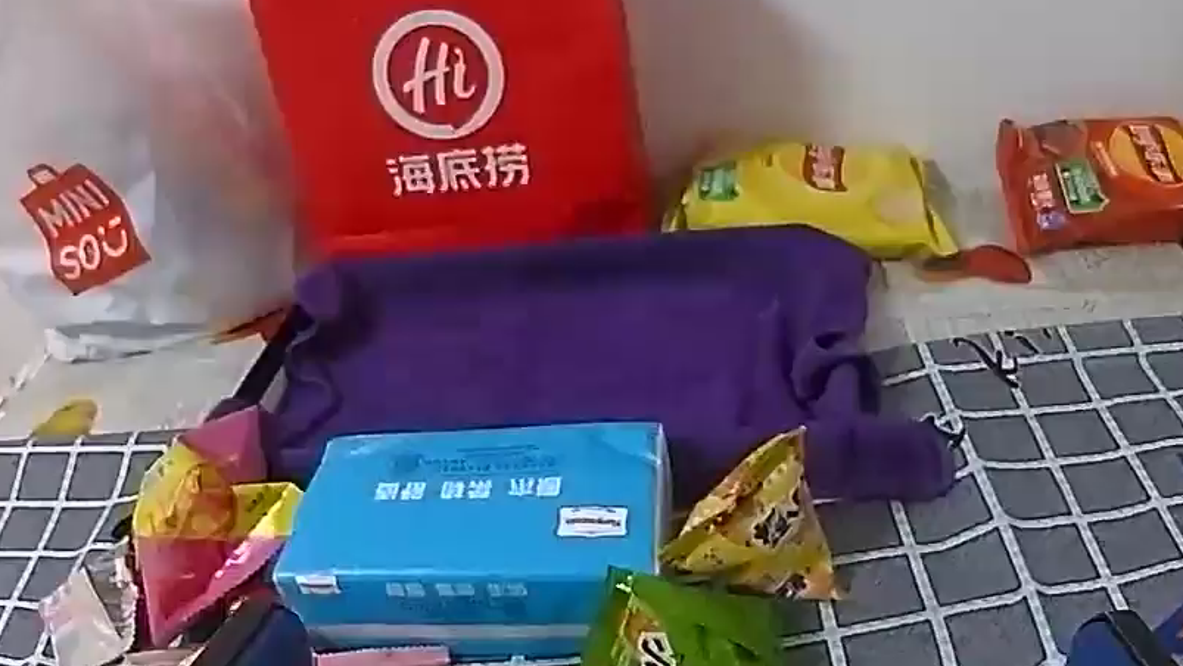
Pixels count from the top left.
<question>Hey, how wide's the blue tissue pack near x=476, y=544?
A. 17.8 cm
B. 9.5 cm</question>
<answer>B</answer>
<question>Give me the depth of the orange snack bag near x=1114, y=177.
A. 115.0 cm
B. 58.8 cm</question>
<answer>B</answer>
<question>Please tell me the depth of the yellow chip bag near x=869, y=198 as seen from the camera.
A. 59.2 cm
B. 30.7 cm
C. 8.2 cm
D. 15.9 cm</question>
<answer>A</answer>
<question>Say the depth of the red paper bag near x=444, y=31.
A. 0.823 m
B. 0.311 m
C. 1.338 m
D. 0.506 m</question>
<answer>D</answer>
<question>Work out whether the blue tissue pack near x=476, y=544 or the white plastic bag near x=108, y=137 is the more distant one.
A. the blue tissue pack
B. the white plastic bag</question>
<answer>B</answer>
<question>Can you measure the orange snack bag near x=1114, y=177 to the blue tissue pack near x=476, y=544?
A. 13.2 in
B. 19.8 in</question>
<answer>B</answer>
